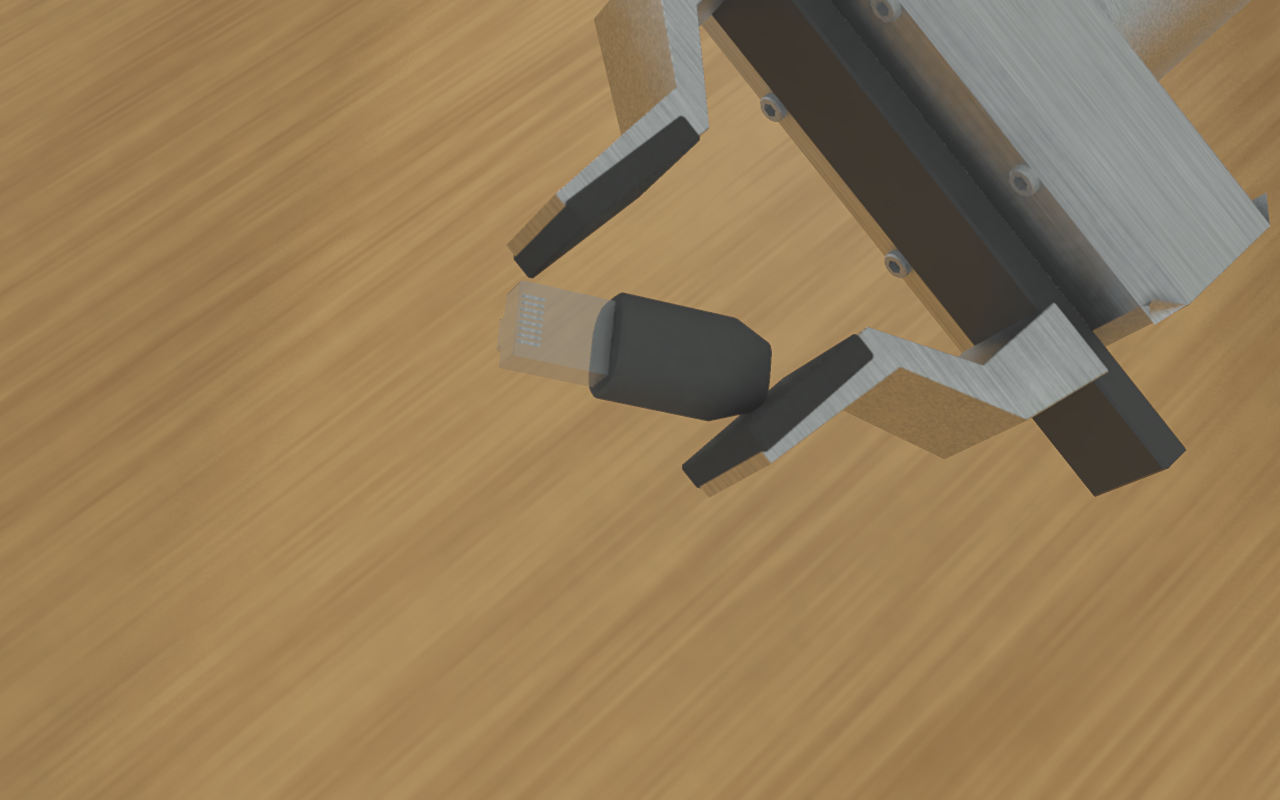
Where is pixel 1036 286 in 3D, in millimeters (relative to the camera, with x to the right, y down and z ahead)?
(62, -18, 329)

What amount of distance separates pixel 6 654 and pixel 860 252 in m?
0.20

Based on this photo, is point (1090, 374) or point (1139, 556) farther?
point (1139, 556)

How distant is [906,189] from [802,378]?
1.78 inches

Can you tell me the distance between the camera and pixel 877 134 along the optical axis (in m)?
0.33

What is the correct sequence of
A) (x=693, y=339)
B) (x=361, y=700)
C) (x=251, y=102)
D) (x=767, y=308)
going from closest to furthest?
1. (x=693, y=339)
2. (x=361, y=700)
3. (x=767, y=308)
4. (x=251, y=102)

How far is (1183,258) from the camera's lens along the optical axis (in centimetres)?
32.0

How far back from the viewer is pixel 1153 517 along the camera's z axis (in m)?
0.41

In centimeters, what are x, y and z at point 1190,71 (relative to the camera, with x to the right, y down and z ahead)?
(13.4, -8.0, 50.9)

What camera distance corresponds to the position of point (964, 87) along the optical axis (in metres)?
0.32

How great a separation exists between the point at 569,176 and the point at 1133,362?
0.14 meters

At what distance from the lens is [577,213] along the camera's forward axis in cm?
29.9

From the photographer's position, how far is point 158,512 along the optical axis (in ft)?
1.38

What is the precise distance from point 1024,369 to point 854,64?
0.05m

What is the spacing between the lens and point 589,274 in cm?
46.6

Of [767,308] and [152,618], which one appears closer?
[152,618]

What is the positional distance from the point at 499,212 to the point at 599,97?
47 mm

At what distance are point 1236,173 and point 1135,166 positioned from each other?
173 mm

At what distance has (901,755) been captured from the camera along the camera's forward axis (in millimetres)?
377

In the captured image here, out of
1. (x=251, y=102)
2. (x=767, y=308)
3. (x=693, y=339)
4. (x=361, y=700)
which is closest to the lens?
(x=693, y=339)

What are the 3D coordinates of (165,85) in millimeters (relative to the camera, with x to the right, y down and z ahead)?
(-117, -78, 517)

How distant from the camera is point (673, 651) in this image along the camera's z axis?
39.4 cm
